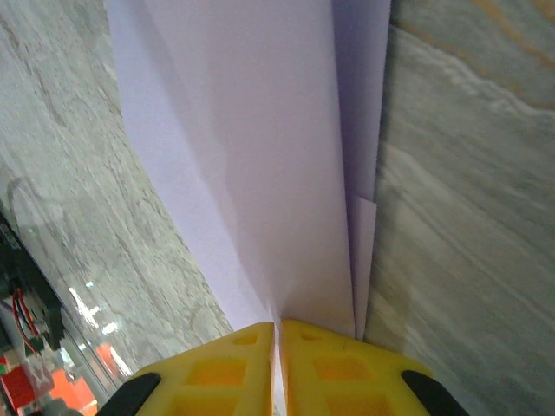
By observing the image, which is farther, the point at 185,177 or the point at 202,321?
the point at 202,321

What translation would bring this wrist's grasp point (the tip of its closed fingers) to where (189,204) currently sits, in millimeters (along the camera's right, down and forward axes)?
(-29, -36, 13)

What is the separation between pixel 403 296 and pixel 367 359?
0.048ft

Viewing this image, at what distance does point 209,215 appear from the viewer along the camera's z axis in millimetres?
100

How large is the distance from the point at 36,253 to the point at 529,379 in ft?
1.10

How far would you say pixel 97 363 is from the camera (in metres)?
0.25

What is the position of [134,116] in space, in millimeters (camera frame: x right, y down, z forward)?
(-49, -31, 114)

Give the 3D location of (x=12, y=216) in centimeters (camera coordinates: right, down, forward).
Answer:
(-24.3, 0.7, 30.6)

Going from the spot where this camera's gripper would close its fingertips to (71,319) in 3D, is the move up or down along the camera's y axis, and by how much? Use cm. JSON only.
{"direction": "down", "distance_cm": 5.3}

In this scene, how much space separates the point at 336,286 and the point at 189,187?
0.179ft

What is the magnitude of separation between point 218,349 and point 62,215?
179 millimetres

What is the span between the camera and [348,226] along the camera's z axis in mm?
69

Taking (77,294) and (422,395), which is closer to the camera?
(422,395)

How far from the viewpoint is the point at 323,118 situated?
65 millimetres

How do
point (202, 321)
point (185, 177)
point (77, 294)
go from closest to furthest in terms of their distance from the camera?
point (185, 177)
point (202, 321)
point (77, 294)

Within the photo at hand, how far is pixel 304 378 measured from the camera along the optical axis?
0.06 metres

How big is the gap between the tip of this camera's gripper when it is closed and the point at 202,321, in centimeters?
4.3

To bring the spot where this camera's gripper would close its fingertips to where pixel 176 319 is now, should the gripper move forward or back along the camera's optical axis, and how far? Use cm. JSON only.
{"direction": "forward", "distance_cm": 4.5}

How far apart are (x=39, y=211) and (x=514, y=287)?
0.912 ft

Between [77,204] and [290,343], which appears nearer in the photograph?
[290,343]

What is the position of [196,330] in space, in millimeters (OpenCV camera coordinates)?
(-32, 47, 130)

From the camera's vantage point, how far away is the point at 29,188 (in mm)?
238

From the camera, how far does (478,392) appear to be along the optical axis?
62 mm

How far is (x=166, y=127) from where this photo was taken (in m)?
0.10

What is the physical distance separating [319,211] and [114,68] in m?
0.09

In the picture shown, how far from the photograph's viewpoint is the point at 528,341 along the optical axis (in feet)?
0.18

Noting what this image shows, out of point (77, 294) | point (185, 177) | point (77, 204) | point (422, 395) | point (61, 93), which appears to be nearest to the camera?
point (422, 395)
